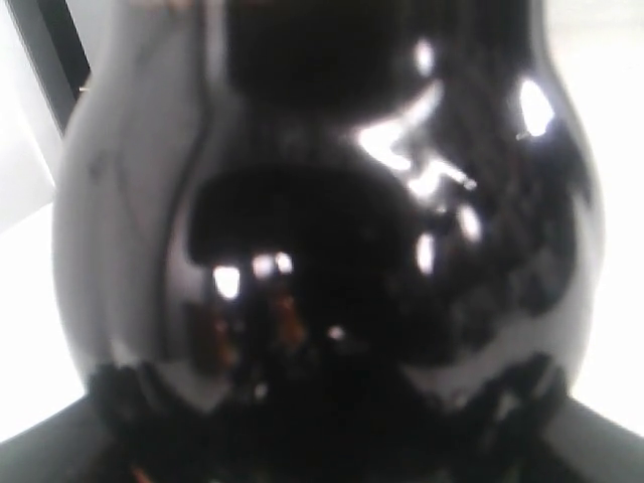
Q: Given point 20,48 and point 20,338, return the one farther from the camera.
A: Point 20,48
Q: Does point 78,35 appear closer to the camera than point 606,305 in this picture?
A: Nope
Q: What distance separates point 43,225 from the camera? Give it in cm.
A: 44.0 cm
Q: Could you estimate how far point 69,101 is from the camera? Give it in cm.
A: 89.4 cm
